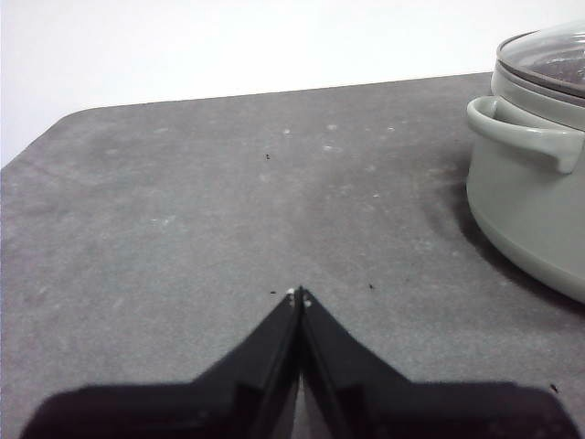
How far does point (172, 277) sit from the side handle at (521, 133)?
~10.5 in

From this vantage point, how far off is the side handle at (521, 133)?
Its depth is about 9.0 in.

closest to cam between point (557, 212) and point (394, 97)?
I'd say point (557, 212).

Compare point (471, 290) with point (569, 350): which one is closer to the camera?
The closer one is point (569, 350).

